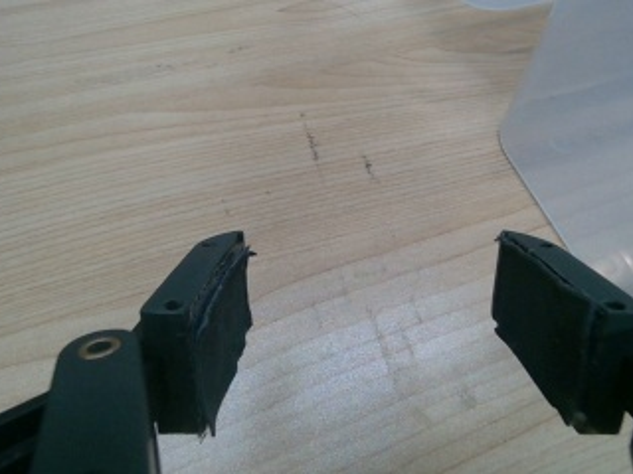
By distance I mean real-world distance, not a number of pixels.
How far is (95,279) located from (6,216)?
2.09 inches

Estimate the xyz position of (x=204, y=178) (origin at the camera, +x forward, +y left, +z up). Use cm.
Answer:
(20.1, 5.2, 2.7)

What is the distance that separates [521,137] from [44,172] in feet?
0.704

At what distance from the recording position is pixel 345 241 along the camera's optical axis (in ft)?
0.600

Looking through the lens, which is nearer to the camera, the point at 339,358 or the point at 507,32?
the point at 339,358

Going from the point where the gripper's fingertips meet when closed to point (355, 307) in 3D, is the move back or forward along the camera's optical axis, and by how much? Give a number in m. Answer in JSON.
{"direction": "forward", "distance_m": 0.056}

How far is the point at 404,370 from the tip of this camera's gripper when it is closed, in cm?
6.2

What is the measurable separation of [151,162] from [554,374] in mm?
185

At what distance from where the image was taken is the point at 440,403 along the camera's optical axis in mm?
148

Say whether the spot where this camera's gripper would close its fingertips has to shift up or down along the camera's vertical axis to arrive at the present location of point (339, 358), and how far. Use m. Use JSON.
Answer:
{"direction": "down", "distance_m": 0.038}

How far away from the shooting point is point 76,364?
0.064 m

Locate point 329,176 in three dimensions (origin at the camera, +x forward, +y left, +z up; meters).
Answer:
(0.200, -0.006, 0.028)

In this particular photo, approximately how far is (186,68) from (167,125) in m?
0.043

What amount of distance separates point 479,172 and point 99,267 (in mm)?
165

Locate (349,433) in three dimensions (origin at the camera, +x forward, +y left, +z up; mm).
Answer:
(149, -12, -69)

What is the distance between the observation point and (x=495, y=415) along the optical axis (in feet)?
0.468

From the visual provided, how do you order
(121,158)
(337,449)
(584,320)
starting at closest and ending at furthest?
1. (584,320)
2. (337,449)
3. (121,158)

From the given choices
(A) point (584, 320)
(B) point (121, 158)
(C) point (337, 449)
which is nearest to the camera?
(A) point (584, 320)

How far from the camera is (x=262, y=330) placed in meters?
0.170

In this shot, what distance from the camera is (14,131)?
0.210m

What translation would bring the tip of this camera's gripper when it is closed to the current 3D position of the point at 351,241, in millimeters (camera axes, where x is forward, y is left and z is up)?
(69, -2, 5)

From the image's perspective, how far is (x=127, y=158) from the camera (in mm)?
205

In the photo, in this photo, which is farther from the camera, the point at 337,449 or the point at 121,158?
the point at 121,158

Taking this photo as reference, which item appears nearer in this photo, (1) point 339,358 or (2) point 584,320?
(2) point 584,320

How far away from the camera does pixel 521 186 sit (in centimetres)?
18.2

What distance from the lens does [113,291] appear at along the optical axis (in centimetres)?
17.1

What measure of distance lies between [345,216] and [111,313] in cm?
10.2
